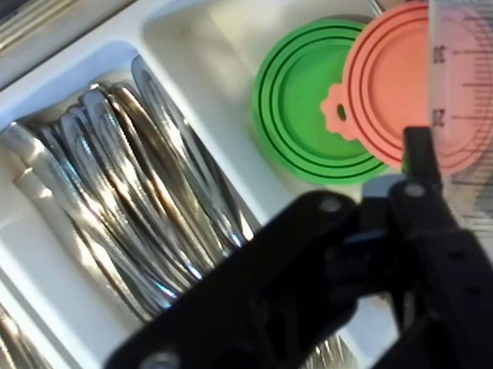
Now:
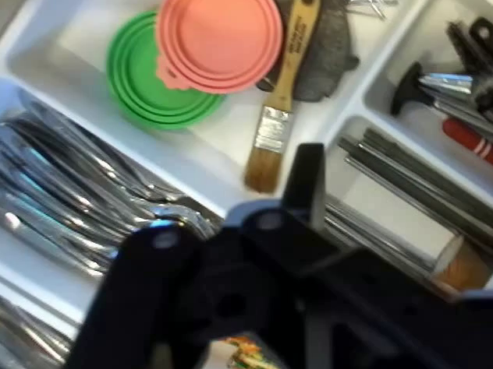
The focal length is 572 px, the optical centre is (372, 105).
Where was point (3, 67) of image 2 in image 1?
[136, 28]
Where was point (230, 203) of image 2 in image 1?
hidden
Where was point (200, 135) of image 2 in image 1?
hidden
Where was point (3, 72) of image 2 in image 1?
[133, 34]
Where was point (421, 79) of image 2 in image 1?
out of view
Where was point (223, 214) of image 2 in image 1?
hidden
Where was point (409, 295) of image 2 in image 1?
on the gripper
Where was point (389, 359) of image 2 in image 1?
on the gripper
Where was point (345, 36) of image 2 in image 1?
out of view
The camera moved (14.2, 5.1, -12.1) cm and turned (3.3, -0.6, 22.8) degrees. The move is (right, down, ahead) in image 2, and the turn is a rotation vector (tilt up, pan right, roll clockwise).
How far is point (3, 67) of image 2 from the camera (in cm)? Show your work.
In image 1: (136, 28)
Lens distortion: small
With the camera's turn undone = (136, 28) rotated by (-3.3, 0.6, -22.8) degrees = (138, 156)
Parallax in x = 138 - 3 = 135 px
Pixels from centre = 138 - 372 = -234 px
Depth = (focal length · move right - pixels from centre · move ahead) / parallax = (572 · 14.2 - (-234) · (-12.1)) / 135 = (8122.4 - 2831.4) / 135 = 5291 / 135 = 39.2 cm
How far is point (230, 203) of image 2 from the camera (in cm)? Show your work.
In image 1: hidden, so can't triangulate
Depth by eye ≈ 42.1 cm
